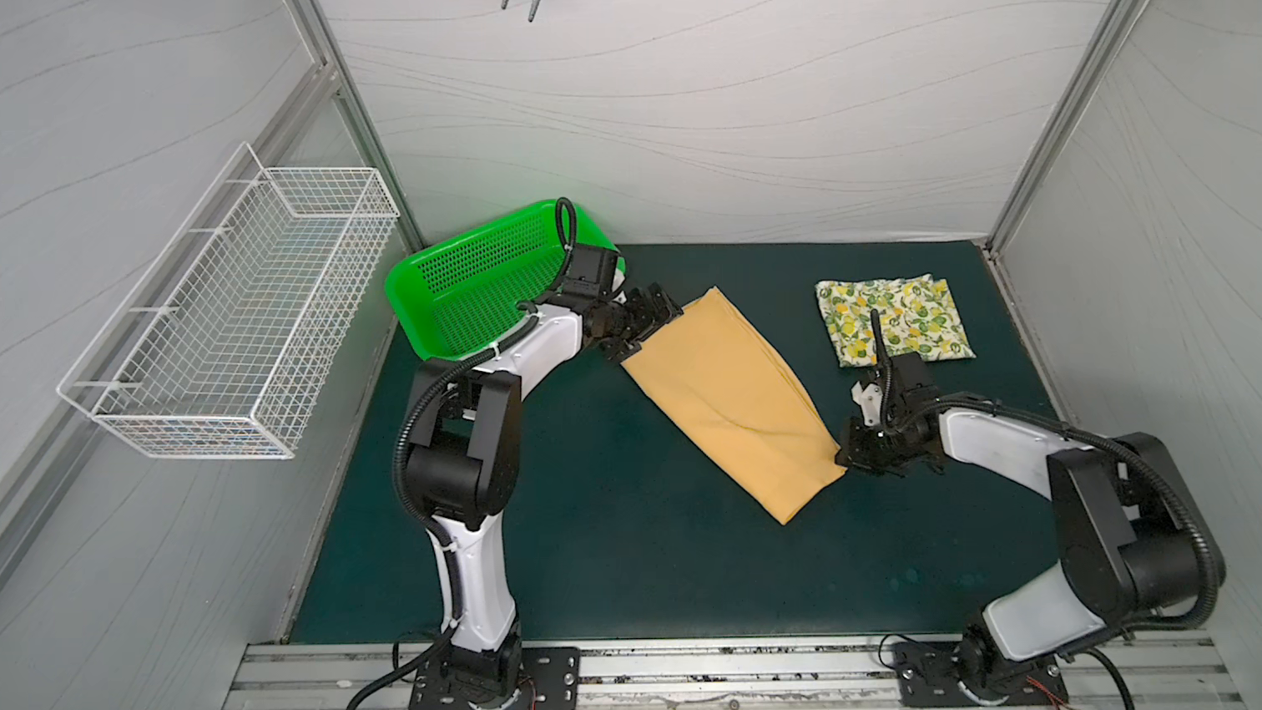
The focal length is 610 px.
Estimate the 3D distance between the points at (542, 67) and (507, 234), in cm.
33.1
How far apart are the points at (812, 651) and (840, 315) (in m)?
0.538
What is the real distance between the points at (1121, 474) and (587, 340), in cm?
55.4
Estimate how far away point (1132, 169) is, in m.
0.913
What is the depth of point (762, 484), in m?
0.895
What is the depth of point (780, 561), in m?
0.856
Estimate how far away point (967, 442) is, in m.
0.645
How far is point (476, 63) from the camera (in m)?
0.962
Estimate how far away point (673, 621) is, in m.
0.801
